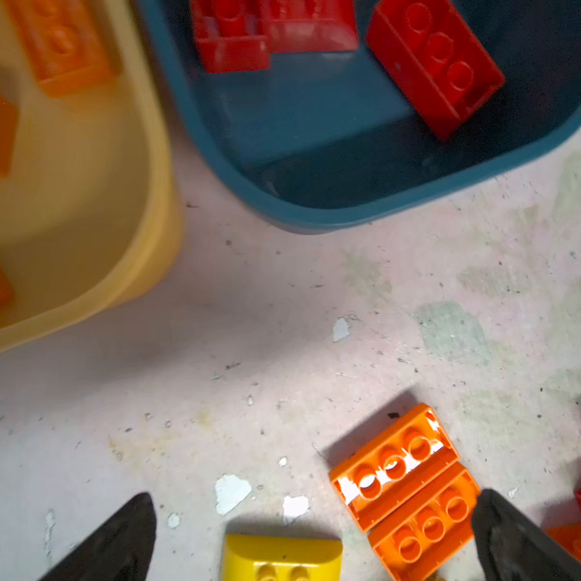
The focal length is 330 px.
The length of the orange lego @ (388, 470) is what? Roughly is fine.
0.07 meters

